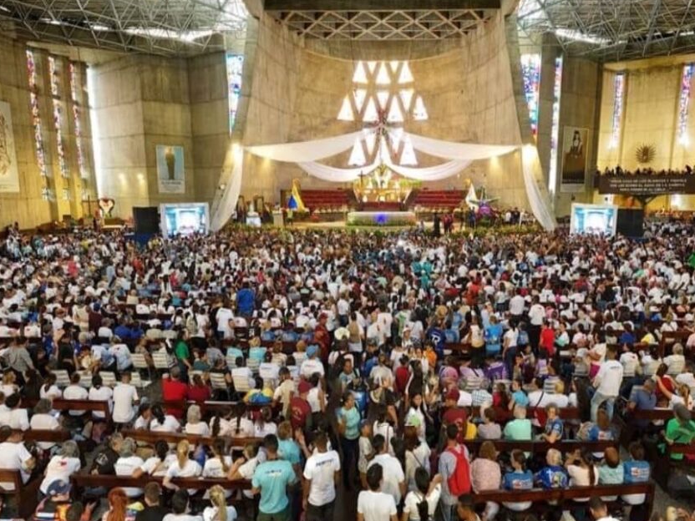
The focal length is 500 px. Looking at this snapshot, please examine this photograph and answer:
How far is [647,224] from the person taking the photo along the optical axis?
82.6ft

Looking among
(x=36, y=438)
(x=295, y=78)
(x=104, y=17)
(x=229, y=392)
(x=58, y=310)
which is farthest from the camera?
(x=295, y=78)

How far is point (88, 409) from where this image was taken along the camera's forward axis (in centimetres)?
588

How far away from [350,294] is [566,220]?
21.2 m

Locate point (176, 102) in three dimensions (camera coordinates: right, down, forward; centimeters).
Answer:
(-973, -907, 2923)

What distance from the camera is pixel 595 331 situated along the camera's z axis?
760cm

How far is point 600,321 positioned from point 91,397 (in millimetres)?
7429

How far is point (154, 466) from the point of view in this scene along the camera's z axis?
4403mm

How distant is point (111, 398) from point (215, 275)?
19.9 feet

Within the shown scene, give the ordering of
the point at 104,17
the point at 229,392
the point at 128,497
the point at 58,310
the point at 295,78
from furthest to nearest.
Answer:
the point at 295,78, the point at 104,17, the point at 58,310, the point at 229,392, the point at 128,497

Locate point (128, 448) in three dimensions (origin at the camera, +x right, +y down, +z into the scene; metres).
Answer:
(-1.93, 1.67, 4.54)

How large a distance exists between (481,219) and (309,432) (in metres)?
18.4

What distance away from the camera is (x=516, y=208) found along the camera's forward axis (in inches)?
985

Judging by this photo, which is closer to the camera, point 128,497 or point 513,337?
point 128,497

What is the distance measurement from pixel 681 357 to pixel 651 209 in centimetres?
2938

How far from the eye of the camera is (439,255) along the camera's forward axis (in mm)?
13422

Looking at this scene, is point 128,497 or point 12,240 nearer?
point 128,497

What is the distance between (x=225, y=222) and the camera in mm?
21318

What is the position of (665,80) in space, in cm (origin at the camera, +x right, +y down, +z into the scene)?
(2005, -1135, 3022)

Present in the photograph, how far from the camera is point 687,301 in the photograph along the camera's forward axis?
9334mm

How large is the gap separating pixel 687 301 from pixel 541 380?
5847 mm

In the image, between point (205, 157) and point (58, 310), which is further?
point (205, 157)

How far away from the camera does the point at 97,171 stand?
30.6 m
